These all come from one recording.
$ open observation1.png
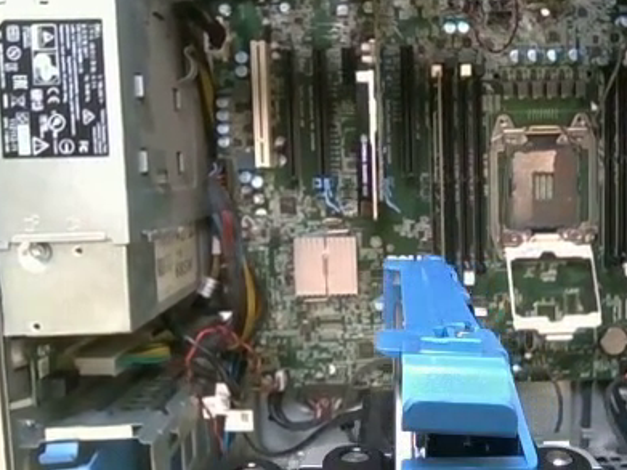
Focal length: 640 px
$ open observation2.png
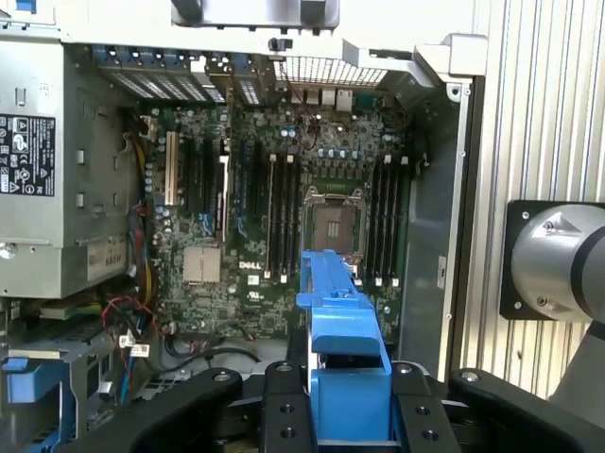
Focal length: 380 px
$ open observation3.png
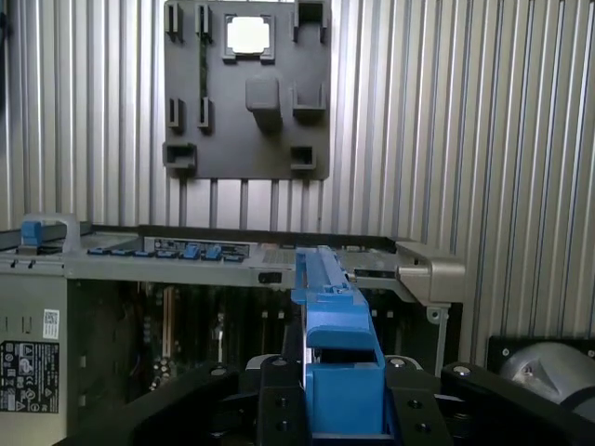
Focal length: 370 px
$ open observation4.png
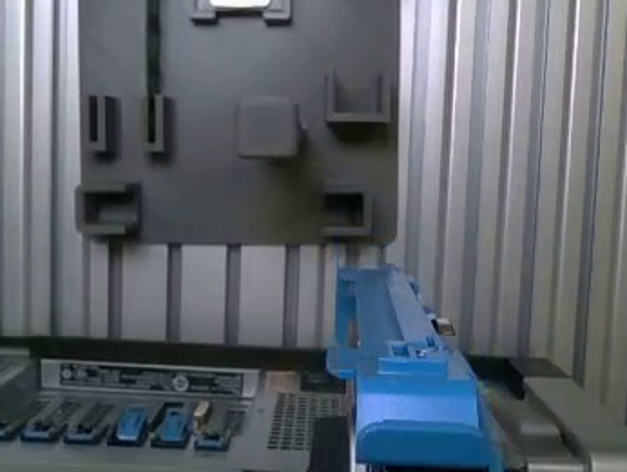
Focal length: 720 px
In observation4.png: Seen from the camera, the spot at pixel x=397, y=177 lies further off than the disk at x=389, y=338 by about 32.2 cm.
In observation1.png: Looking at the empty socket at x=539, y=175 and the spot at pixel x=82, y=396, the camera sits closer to the spot at pixel x=82, y=396.
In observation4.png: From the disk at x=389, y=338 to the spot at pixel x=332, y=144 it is 32.7 cm.
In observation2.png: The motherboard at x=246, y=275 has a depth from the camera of 47.0 cm.
